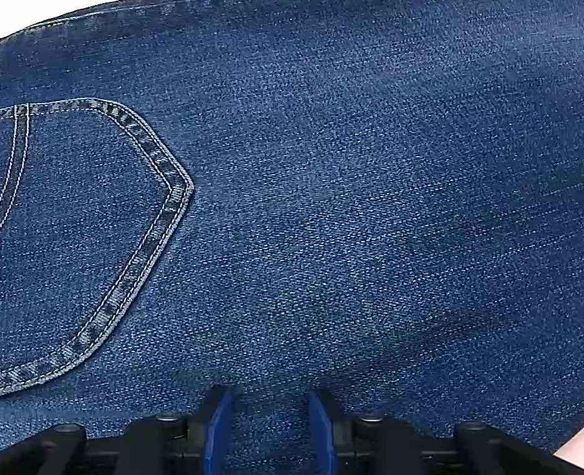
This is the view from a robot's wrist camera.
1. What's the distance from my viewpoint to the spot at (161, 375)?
Around 14 cm.
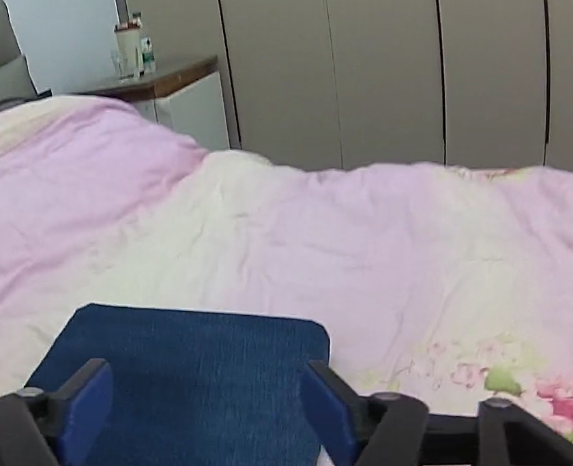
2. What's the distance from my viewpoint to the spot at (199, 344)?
Around 47 cm.
